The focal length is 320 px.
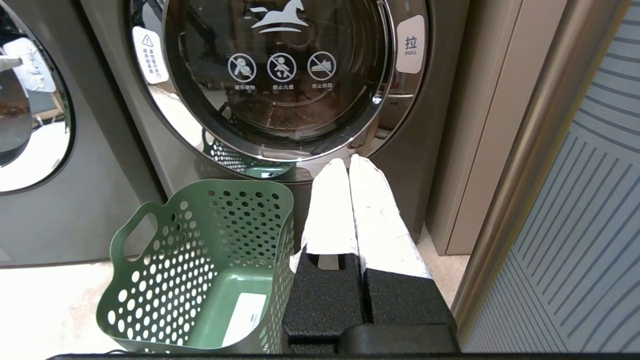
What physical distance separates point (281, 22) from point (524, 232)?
1.576ft

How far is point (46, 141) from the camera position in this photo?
70.5 centimetres

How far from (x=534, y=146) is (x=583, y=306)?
146 millimetres

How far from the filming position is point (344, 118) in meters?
0.677

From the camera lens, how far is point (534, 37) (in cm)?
55.8

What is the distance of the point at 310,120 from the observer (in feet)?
2.212

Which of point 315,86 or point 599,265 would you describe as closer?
point 599,265

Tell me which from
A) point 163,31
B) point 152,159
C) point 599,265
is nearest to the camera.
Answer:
point 599,265

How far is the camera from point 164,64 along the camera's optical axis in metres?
0.592

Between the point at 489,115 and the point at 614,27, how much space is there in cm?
44.1

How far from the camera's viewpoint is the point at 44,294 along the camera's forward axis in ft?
2.911

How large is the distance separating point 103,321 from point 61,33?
513 millimetres

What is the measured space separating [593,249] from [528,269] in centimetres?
8.6

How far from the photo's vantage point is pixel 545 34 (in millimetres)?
555

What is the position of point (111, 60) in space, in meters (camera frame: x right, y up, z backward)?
(-0.393, 0.228, -0.617)

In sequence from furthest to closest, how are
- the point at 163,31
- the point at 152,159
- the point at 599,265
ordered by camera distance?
1. the point at 152,159
2. the point at 163,31
3. the point at 599,265

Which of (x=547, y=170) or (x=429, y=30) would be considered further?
(x=429, y=30)

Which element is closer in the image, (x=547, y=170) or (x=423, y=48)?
(x=547, y=170)

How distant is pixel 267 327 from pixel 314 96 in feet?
1.399

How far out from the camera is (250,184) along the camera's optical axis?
2.459ft

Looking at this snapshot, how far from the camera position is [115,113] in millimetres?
707

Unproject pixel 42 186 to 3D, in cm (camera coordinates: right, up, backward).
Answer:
(-66.3, -1.3, -78.1)

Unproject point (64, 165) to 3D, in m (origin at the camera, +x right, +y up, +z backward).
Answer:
(-0.587, 0.036, -0.752)
